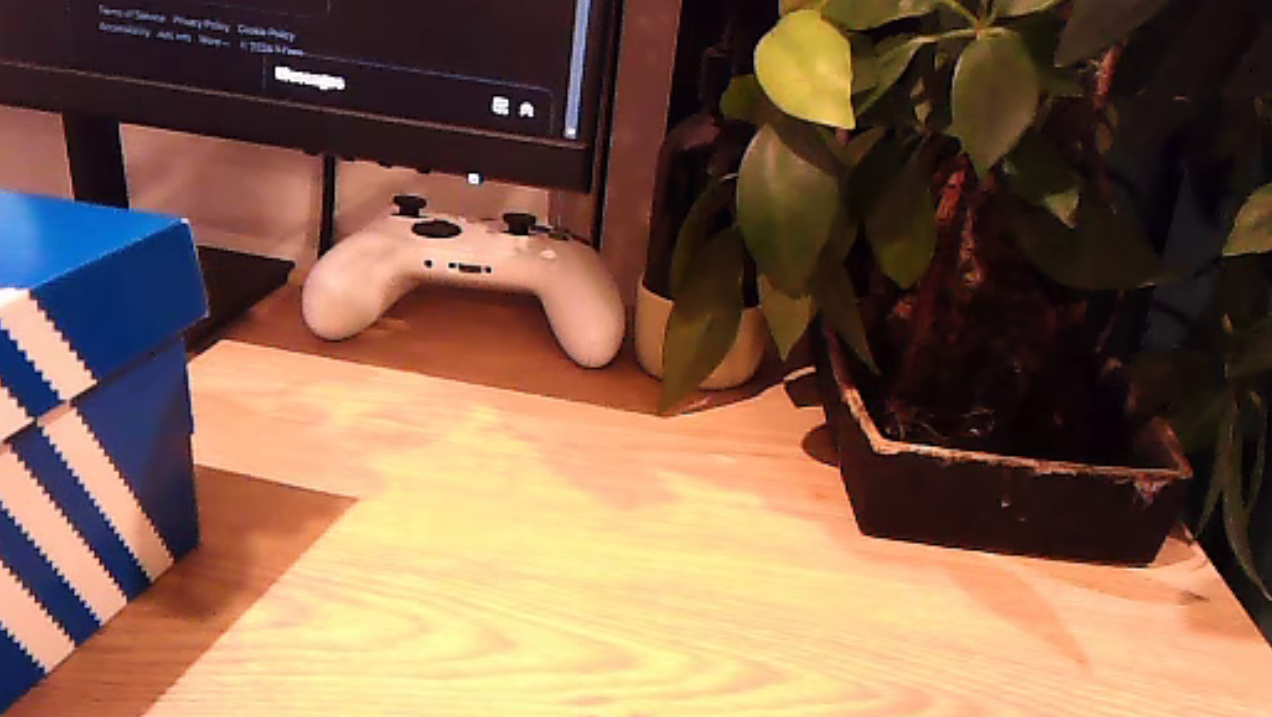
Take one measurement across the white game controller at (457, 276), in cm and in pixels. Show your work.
Actual span ≈ 14.9 cm
Endpoints: (319, 262), (617, 293)
Apparent span = √((617 - 319)² + (293 - 262)²) = 300 px
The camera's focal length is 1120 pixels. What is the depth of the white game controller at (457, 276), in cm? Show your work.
Distance = focal length × actual span / apparent span = 1120 × 14.9 / 300 = 55.6 cm
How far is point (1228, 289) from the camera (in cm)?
40.5
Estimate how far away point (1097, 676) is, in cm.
38.5
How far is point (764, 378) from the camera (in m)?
0.577
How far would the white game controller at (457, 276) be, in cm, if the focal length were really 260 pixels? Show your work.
Distance = focal length × actual span / apparent span = 260 × 14.9 / 300 = 12.9 cm
